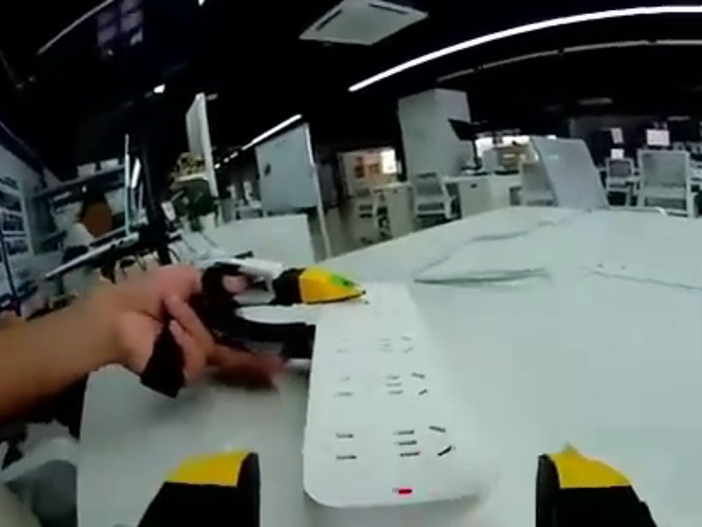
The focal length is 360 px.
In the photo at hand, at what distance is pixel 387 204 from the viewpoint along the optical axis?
4.526 metres

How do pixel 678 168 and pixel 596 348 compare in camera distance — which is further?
pixel 678 168

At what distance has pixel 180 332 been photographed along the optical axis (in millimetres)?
254

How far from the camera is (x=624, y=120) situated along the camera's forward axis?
157.38 inches

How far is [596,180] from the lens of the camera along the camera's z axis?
1313 millimetres

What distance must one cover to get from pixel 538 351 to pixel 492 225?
1.972 ft

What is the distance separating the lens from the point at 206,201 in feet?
10.124

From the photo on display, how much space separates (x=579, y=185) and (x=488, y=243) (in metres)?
0.934

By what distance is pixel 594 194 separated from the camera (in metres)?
1.272

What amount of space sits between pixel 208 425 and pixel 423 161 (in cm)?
644.4

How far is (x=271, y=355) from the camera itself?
0.276 m

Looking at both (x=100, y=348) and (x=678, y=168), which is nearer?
(x=100, y=348)

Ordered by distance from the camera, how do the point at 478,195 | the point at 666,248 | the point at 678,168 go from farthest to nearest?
the point at 478,195
the point at 678,168
the point at 666,248

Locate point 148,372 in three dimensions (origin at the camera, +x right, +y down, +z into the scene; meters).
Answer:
(-0.153, 0.076, 0.229)

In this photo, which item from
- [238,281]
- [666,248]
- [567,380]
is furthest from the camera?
[666,248]

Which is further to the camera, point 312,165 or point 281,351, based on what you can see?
point 312,165

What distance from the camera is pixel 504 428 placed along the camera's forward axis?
180 millimetres

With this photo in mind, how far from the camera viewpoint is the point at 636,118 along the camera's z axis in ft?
12.580

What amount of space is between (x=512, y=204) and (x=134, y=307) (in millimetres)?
3944

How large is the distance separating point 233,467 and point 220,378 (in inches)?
9.46

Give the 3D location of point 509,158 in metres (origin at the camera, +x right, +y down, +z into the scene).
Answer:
(2.382, -1.676, 5.021)

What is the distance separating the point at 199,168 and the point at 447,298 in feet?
11.072

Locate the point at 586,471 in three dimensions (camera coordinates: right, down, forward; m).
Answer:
(0.062, 0.056, 0.070)
